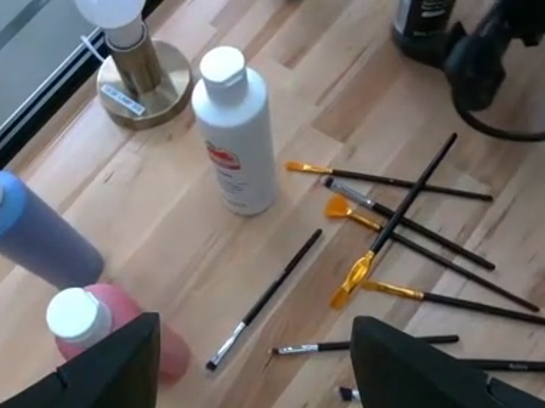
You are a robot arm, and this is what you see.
Query: the 3d offset from hand to the white-capped bottle near (229, 93) in hand frame
I need it in inches.
Result: Approximately 0.0 inches left, 2.2 inches up and 7.9 inches forward.
Query: How far in the gripper's pointing direction does the blue bottle near (6, 219) lie beyond the fingertips? I need it in inches.
Result: 7.5 inches along the approach axis.
Query: The blue bottle near (6, 219), left or right of the fingertips, and how much? I need it in inches.
Result: 5.6 inches left or so.
Query: Tool tip moves 2 inches along its heading. Still short of the pink bottle near (92, 309) afterwards?
Result: yes
Query: You're trying to reach the pink bottle near (92, 309). Move left or right?
Result: Going by the photo, left.
